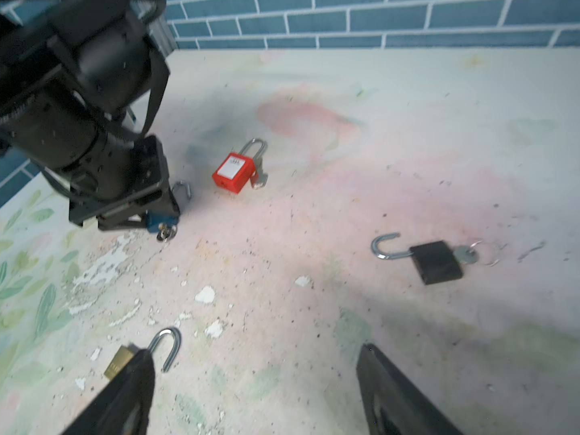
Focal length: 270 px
- If you rotated the image a full 360 degrees, which side of the red padlock located at column 239, row 168 would the black padlock located at column 432, row 256 be on, left or right?
= right
- Towing the red padlock located at column 239, row 168 and the black padlock located at column 432, row 256 away from the lens together, is the black padlock located at column 432, row 256 the trailing one?
= yes
- Rotate the picture 270 degrees clockwise. Does the black padlock located at column 432, row 256 end up below or above the red padlock located at column 239, row 168?
= above
